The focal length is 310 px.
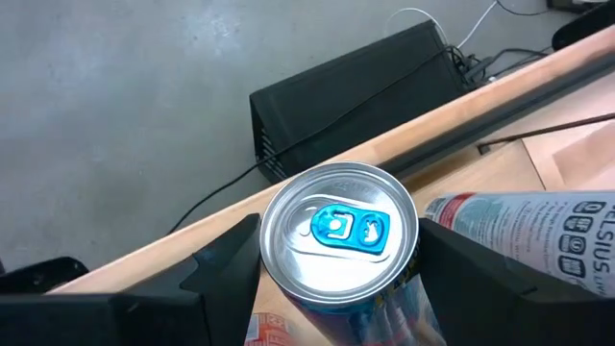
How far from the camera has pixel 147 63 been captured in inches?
41.81

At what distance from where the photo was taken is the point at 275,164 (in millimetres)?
652

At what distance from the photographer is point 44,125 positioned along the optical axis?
100.3cm

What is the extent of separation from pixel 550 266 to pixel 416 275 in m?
0.082

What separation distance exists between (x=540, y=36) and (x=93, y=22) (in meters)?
1.688

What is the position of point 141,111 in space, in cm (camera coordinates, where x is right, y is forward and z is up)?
(-57.2, 105.0, 22.1)

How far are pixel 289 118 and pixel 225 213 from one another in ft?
1.298

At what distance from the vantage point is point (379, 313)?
0.088 metres

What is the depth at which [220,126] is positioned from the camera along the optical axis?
108.3 cm

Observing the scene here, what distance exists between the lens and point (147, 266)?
255mm

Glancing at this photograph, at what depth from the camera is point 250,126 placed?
1100 millimetres

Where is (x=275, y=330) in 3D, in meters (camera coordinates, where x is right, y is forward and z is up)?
(-0.023, 0.202, -0.100)

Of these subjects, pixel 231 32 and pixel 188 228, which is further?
pixel 231 32

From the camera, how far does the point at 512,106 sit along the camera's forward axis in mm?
304

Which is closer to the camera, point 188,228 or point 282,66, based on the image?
point 188,228

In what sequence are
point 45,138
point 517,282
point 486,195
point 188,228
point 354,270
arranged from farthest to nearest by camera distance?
point 45,138 > point 188,228 > point 486,195 > point 354,270 > point 517,282

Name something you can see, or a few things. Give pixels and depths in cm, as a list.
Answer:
- slim blue can [338, 231]: 9.4 cm

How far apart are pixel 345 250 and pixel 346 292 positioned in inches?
0.47
